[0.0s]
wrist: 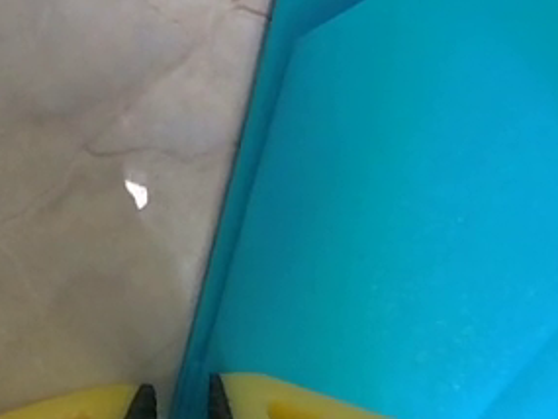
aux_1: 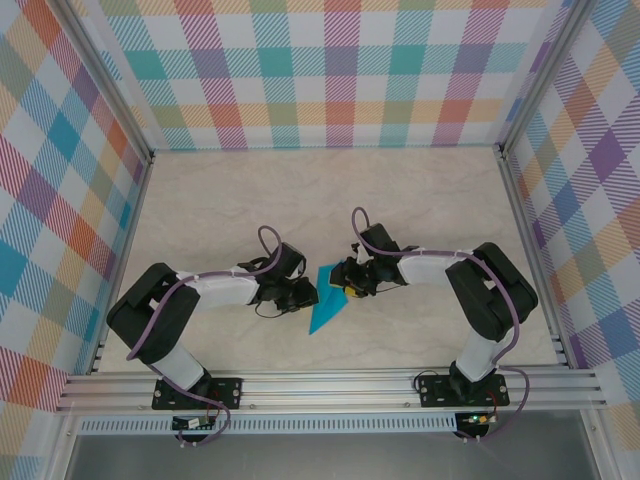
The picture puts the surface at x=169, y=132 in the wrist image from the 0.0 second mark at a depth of 8 cm.
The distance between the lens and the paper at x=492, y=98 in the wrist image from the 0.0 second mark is 10 cm.
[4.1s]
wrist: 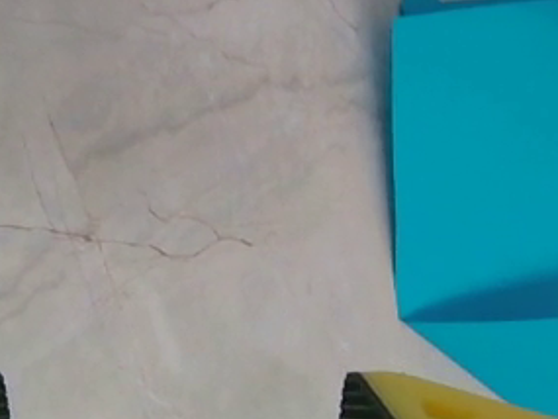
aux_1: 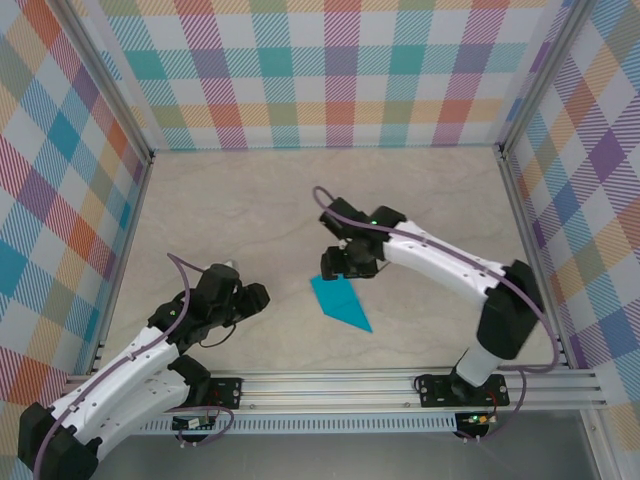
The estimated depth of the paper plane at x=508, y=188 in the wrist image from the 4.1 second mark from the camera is 28 cm.
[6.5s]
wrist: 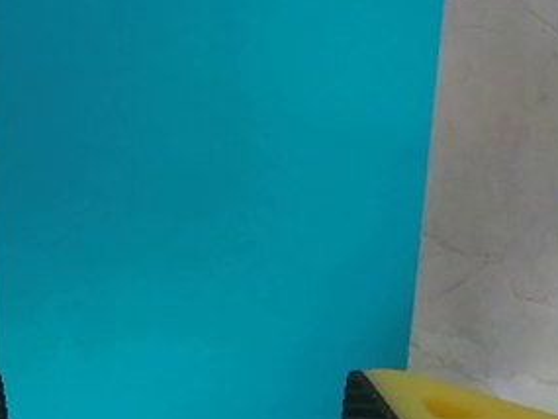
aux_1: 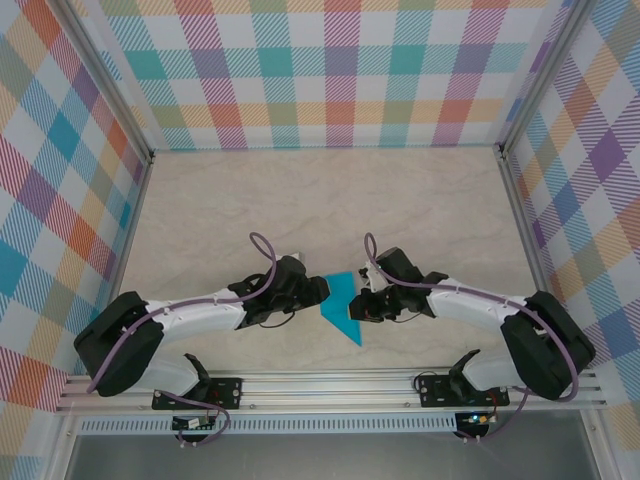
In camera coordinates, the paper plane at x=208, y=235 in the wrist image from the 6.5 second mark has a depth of 15 cm.
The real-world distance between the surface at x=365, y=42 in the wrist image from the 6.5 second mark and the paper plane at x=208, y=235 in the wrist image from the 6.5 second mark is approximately 5 cm.
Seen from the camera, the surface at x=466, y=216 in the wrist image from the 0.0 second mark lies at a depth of 11 cm.
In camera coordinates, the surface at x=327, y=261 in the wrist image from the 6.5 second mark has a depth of 16 cm.
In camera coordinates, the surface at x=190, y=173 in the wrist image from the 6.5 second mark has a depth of 14 cm.
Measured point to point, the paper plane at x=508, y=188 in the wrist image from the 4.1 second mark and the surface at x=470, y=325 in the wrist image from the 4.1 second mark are 5 cm apart.
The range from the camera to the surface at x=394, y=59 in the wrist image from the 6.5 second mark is 16 cm.
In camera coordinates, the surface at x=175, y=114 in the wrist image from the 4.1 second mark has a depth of 20 cm.
